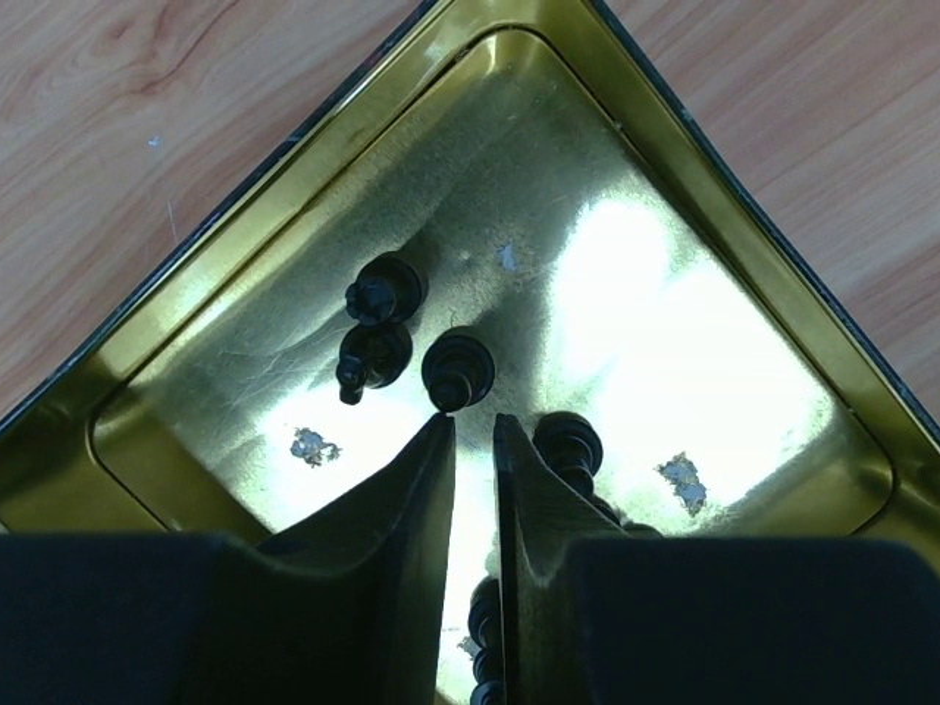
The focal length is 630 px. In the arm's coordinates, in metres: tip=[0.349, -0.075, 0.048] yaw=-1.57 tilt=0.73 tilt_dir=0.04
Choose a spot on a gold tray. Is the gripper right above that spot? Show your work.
Gold tray: pixel (503, 157)
Going straight down, the gripper lands at: (480, 410)
Gap right in the picture: about 0.006 m
Gap up in the picture: about 0.066 m
Picture right, in the arm's axes = (cos(yaw), sin(yaw)) = (cos(-1.57), sin(-1.57)) = (0.001, -1.000)
Picture up, in the arm's axes = (-sin(yaw), cos(yaw)) = (1.000, 0.001)
Move = gap right * picture right + gap up * picture up = 0.006 * (0.001, -1.000) + 0.066 * (1.000, 0.001) = (0.066, -0.006) m
Target = tip + move = (0.349, -0.075) + (0.066, -0.006) = (0.415, -0.081) m
Length of the move = sqrt(0.066^2 + (-0.006)^2) = 0.066 m
Lined up (within 0.02 m)? 0.066 >= 0.02, so no
